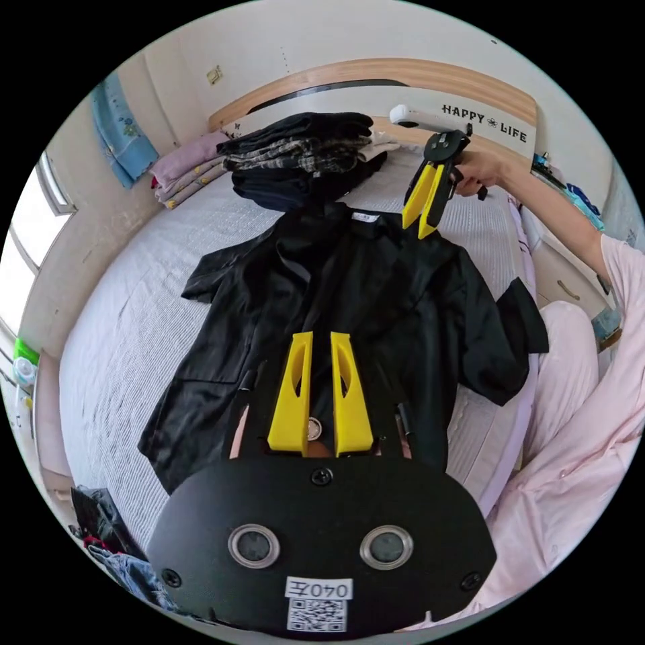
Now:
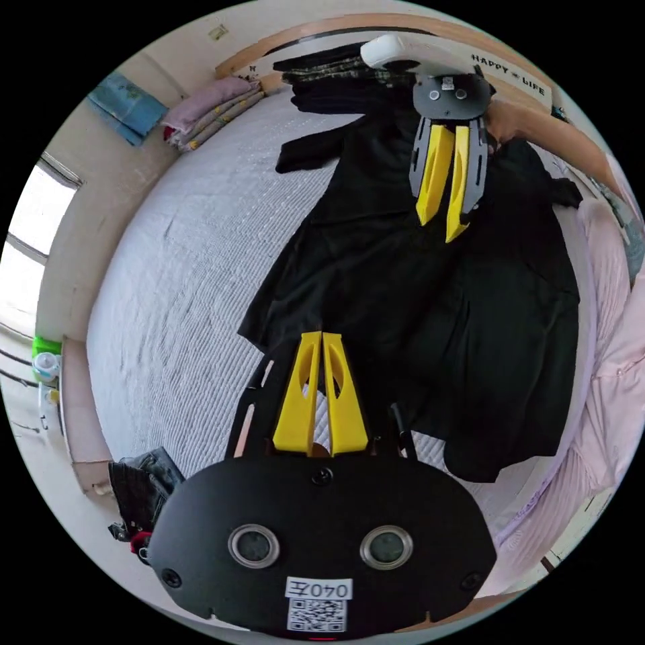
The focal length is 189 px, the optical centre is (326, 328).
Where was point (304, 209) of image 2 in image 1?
[183, 357]
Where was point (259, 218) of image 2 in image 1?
[161, 349]
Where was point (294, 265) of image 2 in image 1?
[165, 415]
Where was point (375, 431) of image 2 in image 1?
on the gripper
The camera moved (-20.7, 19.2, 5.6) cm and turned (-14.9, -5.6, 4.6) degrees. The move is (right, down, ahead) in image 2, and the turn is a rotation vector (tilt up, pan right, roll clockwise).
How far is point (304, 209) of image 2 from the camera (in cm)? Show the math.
Same point in image 1: (183, 357)
Lens distortion: too large to triangulate
Estimated depth ~ 28.1 cm
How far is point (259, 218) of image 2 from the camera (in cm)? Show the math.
Same point in image 1: (161, 349)
Lens distortion: too large to triangulate
Estimated depth ~ 30.8 cm
